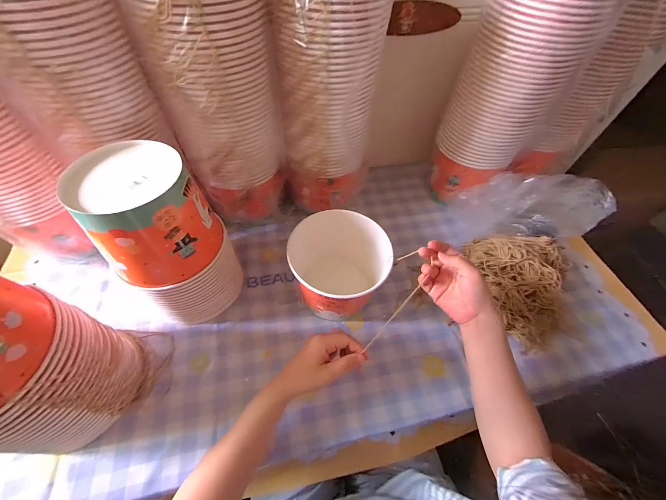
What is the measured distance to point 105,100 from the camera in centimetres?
36.6

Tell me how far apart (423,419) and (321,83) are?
520 mm

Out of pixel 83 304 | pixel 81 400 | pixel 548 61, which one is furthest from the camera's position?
pixel 83 304

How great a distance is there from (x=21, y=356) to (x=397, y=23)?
70.3 centimetres

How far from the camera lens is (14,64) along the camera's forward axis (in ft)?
1.01

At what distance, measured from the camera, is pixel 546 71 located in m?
0.44

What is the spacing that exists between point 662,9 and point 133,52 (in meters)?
0.74

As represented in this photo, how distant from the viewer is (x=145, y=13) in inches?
12.37

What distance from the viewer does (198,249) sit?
1.312 feet

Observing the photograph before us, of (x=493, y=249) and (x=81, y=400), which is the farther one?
(x=493, y=249)

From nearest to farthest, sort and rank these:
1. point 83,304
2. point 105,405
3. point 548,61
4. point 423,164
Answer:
point 105,405 < point 548,61 < point 83,304 < point 423,164

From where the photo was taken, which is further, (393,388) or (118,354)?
(393,388)

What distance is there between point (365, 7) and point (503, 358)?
470 millimetres

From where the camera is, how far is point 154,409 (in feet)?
1.43

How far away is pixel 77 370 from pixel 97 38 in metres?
0.39

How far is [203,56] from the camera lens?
0.34 metres

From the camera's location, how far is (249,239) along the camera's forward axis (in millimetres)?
599

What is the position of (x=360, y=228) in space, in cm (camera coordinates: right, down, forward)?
(4.9, -3.8, 50.7)

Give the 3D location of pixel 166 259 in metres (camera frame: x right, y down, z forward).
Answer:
(-0.217, 0.013, 0.374)

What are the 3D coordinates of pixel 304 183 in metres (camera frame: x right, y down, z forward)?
(-0.057, -0.132, 0.574)

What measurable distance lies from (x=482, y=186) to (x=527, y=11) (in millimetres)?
296

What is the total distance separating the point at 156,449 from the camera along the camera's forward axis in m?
0.40

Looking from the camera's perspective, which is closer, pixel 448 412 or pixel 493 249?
pixel 448 412
